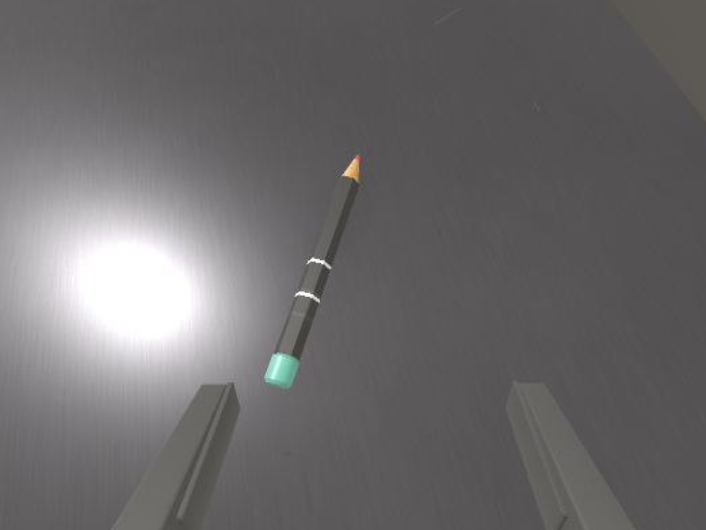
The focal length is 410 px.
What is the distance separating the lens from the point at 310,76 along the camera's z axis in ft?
0.610

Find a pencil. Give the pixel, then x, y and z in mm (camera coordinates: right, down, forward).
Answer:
[313, 281], at (-12, 5, 133)

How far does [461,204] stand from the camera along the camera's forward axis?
0.501 feet

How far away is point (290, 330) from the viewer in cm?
12.6

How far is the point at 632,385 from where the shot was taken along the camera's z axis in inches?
4.74

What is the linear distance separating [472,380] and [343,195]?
0.076 meters

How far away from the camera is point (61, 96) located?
0.186m

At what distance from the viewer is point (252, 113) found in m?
0.178

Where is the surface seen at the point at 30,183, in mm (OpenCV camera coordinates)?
(-123, -31, 166)

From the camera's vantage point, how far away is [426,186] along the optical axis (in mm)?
157

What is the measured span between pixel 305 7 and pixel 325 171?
10.2cm

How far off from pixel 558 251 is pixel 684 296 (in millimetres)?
43

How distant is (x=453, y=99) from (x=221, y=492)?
16.8 centimetres

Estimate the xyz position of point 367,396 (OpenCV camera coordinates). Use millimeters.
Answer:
(5, 40, 124)

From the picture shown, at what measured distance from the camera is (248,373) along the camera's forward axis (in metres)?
0.129

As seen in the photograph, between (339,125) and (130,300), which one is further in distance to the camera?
(339,125)
